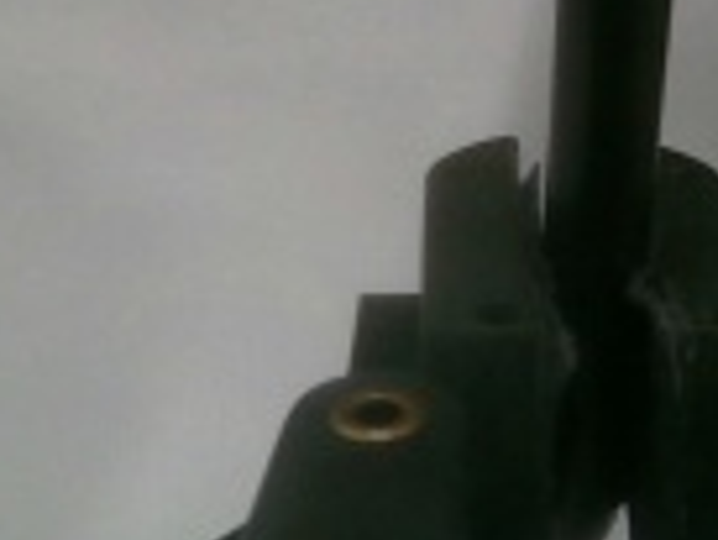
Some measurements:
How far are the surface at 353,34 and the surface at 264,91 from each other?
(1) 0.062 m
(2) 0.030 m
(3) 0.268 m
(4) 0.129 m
(2)
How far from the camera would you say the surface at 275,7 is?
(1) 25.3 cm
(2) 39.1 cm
(1)
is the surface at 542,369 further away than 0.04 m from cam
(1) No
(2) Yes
(2)
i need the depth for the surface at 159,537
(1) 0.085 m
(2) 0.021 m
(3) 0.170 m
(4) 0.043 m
(3)
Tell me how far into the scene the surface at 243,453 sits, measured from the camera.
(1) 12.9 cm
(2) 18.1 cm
(2)
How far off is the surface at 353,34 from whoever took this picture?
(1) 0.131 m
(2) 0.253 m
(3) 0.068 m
(2)
